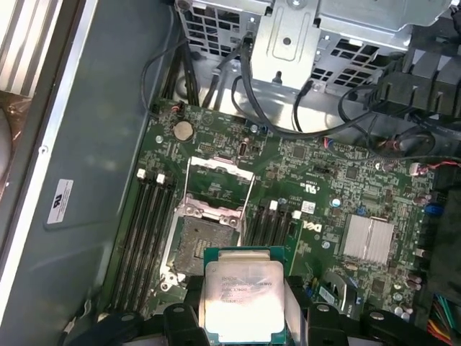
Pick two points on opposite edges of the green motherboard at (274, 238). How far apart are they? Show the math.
Real size ≈ 30.0 cm
Endpoints: (125, 203), (410, 270)
Apparent size = sqrt((410 - 125)^2 + (270 - 203)^2) = 293 px
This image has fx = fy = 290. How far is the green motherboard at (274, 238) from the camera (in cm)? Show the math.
Distance from the camera = focal length * real size / apparent size = 290 * 30.0 / 293 = 29.7 cm
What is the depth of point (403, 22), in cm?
22.0
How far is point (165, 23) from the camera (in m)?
0.287
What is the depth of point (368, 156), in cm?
29.8
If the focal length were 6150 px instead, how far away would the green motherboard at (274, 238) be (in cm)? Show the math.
Distance from the camera = focal length * real size / apparent size = 6150 * 30.0 / 293 = 629.7 cm
